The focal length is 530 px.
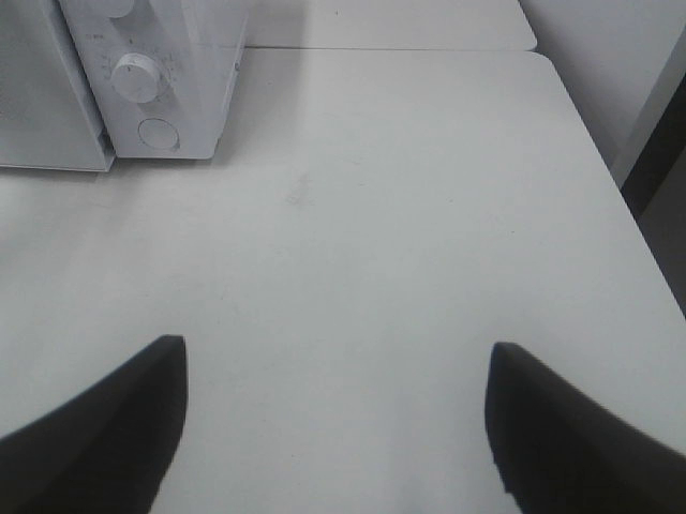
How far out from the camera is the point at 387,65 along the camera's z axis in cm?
66.4

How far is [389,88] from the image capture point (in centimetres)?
63.1

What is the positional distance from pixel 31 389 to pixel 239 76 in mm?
412

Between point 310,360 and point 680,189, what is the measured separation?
1.669 feet

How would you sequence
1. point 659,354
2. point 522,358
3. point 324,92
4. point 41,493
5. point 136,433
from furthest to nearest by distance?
point 324,92 → point 659,354 → point 522,358 → point 136,433 → point 41,493

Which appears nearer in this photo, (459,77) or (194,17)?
(194,17)

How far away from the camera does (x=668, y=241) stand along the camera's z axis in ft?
2.16

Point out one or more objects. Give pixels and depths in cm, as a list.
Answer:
- microwave (177, 75): 45.4 cm

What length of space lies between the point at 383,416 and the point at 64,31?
38.3 centimetres

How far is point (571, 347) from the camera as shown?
39.6 cm

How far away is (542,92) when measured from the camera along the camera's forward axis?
2.061 ft

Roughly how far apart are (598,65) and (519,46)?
0.326 ft

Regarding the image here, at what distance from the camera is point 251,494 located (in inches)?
12.80

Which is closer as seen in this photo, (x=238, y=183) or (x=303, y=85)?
(x=238, y=183)

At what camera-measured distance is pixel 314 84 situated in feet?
2.08

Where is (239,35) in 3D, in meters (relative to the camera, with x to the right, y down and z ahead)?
(-0.123, -0.240, 0.642)

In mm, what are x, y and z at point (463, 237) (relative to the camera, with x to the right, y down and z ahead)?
(106, 1, 471)

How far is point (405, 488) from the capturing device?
326 mm
